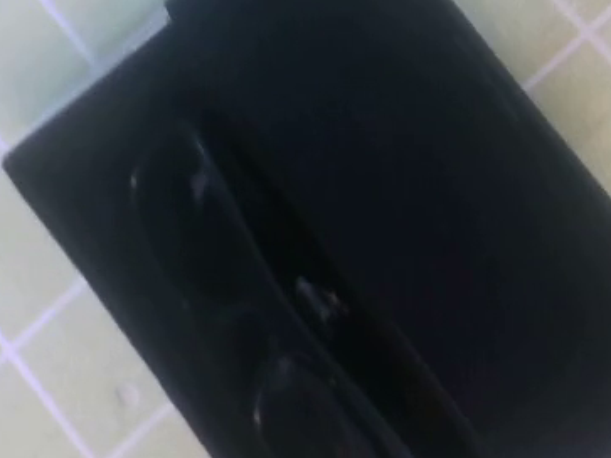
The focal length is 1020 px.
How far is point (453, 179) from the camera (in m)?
0.247
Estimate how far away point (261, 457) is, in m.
0.268
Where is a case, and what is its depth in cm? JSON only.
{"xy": [463, 280], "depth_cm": 25.0}
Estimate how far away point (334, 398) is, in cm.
26.9
